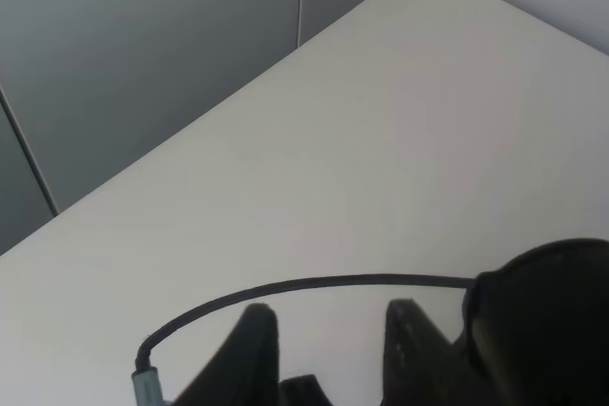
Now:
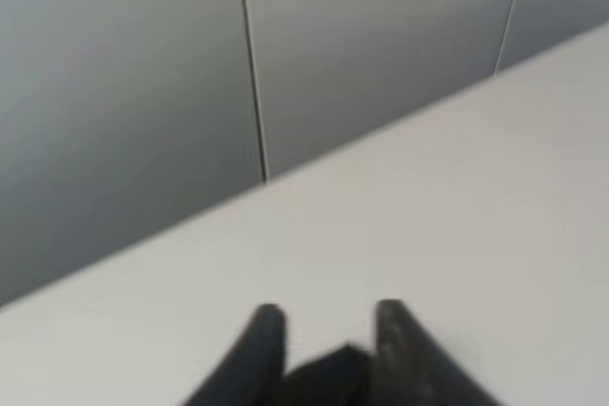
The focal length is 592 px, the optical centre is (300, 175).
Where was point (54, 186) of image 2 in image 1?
out of view
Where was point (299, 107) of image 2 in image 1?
[75, 115]
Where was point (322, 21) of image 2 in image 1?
[76, 7]
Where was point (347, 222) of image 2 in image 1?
[157, 262]
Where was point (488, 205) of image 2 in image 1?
[317, 202]
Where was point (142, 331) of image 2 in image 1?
out of view
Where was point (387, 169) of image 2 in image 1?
[196, 182]
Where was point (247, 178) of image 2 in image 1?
[29, 211]
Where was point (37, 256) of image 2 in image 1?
out of view
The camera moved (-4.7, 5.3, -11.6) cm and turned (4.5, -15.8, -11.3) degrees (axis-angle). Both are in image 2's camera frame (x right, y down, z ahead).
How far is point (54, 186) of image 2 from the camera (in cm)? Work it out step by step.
Match in image 1: out of view, so can't triangulate
Estimated depth ~ 72.5 cm
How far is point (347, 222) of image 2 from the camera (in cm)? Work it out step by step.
Match in image 1: (157, 262)
Lens distortion: small
Without the rotation = (157, 262) rotated by (-4.5, 15.8, 11.3) degrees = (303, 293)
Parallax in y = 293 - 222 = 71 px
Pixels from centre = 293 - 175 = 118 px
Depth = (focal length * move down - pixels from centre * move ahead) / parallax = (592 * 5.3 - 118 * (-11.6)) / 71 = (3137.6 - (-1368.8)) / 71 = 4506.4 / 71 = 63.5 cm
